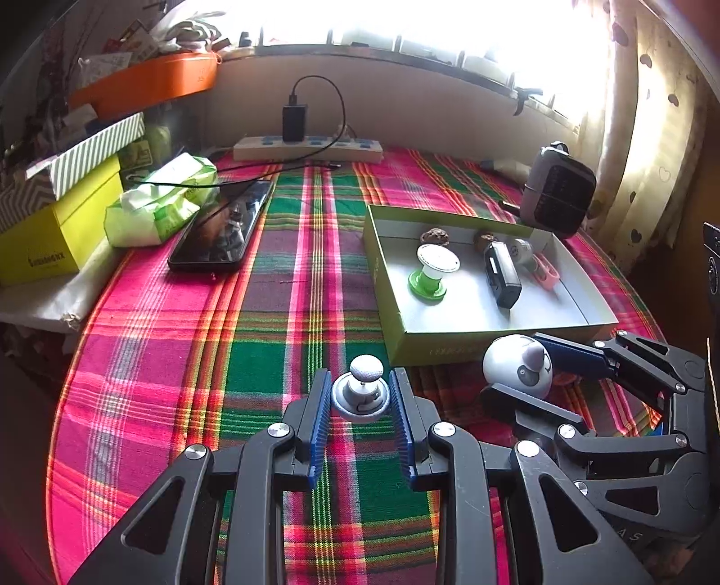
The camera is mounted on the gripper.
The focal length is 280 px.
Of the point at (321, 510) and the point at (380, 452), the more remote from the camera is the point at (380, 452).
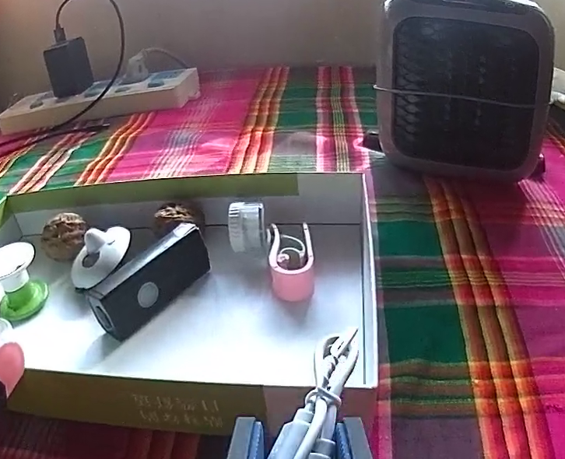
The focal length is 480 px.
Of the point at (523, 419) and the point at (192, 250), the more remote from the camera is the point at (192, 250).
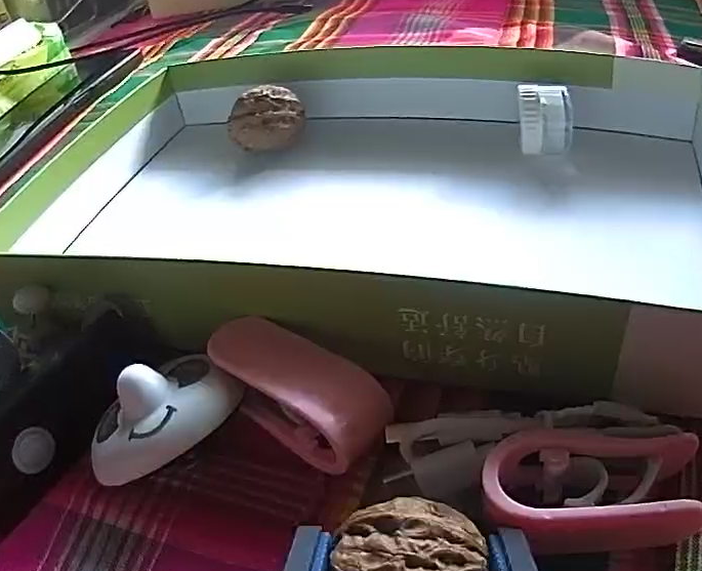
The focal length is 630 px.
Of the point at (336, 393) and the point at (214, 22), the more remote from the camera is the point at (214, 22).
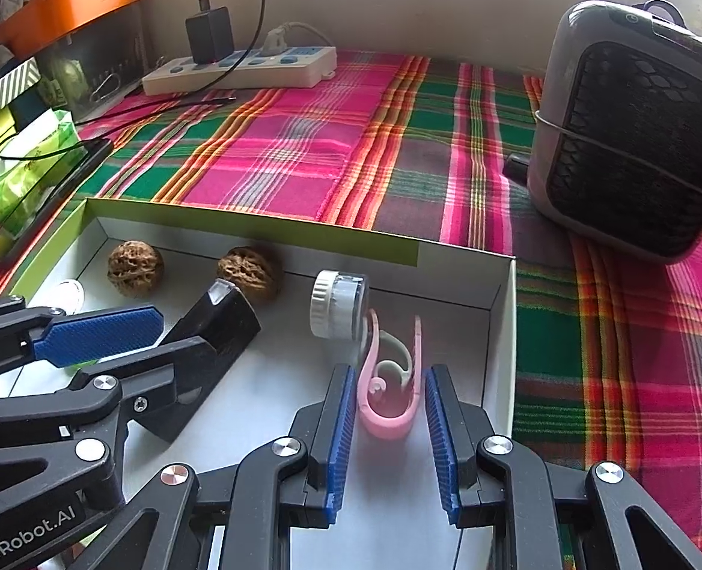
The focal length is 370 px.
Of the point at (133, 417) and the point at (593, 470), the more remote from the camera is the point at (133, 417).
